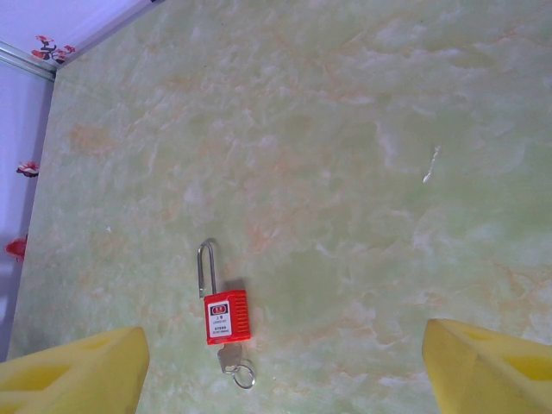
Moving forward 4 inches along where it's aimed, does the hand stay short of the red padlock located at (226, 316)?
Yes
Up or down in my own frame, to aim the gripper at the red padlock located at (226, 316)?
down
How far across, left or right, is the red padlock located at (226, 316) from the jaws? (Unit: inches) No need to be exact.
left: 2
